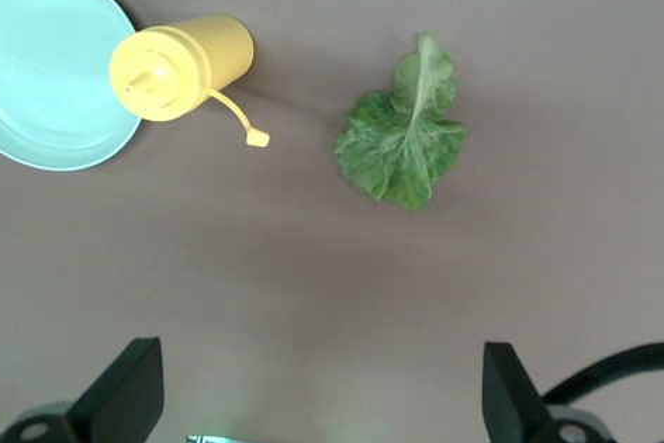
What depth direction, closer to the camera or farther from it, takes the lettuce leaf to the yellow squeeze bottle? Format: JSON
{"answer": "closer"}
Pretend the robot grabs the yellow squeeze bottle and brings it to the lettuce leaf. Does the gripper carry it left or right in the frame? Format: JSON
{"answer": "right"}
